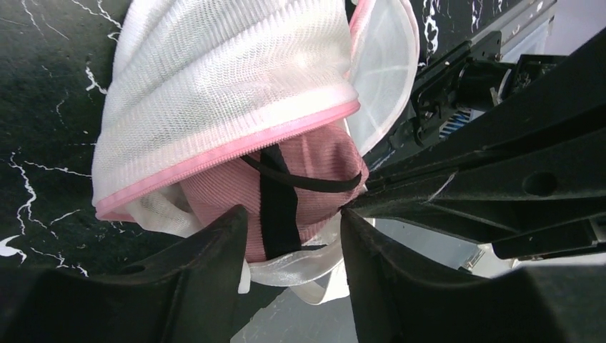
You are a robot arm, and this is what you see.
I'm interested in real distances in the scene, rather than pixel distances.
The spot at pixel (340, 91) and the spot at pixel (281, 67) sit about 0.026 metres from each other.
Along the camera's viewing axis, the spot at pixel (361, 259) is 0.104 metres out.
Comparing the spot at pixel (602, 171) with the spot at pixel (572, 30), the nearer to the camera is the spot at pixel (602, 171).
